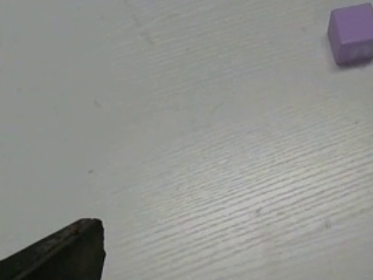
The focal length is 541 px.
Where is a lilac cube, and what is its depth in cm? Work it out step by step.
Pixel: (353, 33)
Edges: (349, 7), (359, 63)
Apparent size = √((359 − 349)² + (63 − 7)²) = 57 px
Physical size ≈ 4.2 cm
Distance = focal length × physical size / apparent size = 541 × 4.2 / 57 = 39.9 cm
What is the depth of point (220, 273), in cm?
36.7
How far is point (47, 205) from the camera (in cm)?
38.2
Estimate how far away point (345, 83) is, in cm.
40.2
